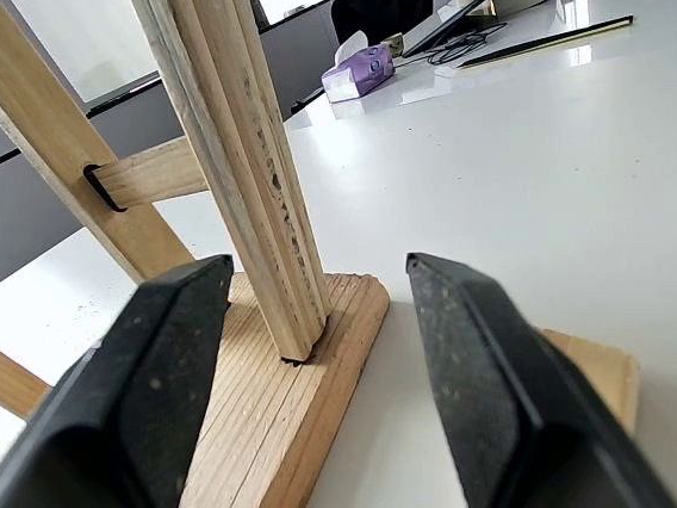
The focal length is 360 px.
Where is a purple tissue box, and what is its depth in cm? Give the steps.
Position in the image: (368, 67)
Endpoints: (327, 94), (390, 54)
Apparent span = √((390 - 327)² + (94 - 54)²) = 75 px
Physical span ≈ 14.7 cm
Distance = focal length × physical span / apparent span = 360 × 14.7 / 75 = 70.6 cm
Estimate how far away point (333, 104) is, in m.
0.77
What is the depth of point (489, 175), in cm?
29.1
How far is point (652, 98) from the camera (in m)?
0.28
